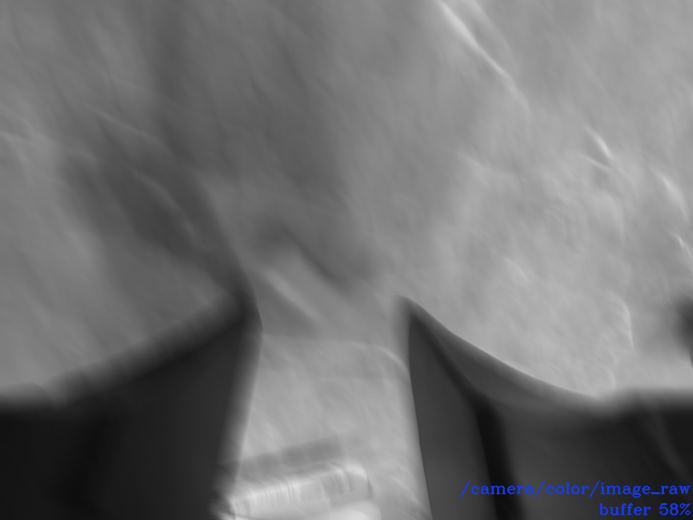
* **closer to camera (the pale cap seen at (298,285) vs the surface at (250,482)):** the pale cap seen at (298,285)
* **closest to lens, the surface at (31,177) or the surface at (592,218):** the surface at (31,177)
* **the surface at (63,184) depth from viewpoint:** 4.0 inches
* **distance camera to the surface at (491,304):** 8.3 inches
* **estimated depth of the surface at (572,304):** 9.5 inches
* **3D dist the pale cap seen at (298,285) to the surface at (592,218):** 5.2 inches
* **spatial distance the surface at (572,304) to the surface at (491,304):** 2.6 inches
